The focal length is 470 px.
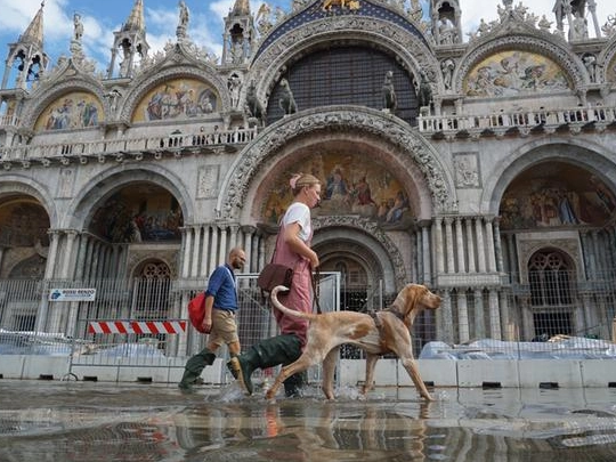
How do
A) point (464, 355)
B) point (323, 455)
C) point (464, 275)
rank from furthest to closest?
point (464, 275) → point (464, 355) → point (323, 455)

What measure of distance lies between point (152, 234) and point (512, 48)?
14802mm

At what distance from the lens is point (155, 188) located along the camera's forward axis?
56.6 feet

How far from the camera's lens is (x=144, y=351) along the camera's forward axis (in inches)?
385

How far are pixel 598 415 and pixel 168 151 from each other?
582 inches

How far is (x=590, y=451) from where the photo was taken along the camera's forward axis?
1469 millimetres

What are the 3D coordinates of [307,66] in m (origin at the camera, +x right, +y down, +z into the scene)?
(0.00, -6.54, 18.68)

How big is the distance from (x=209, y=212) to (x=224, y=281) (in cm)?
1020

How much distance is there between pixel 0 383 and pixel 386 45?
16037mm

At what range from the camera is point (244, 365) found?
4171 mm

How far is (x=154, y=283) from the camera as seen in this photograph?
17050mm

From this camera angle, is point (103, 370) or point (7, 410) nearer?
point (7, 410)

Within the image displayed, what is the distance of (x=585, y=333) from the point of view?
12.8 meters

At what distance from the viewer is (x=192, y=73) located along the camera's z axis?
19.0 meters

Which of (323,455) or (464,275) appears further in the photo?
(464,275)

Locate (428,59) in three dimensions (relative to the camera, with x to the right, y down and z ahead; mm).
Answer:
(4438, -6290, 16998)

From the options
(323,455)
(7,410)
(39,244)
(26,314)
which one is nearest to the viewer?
(323,455)

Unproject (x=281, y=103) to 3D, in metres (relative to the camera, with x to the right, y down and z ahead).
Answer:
(-0.94, -4.60, 16.94)

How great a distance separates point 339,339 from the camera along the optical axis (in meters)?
4.00

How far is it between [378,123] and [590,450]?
13159 mm

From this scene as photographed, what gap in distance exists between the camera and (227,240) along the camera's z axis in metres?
14.3

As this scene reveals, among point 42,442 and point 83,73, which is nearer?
point 42,442

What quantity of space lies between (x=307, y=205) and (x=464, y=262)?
29.8 feet
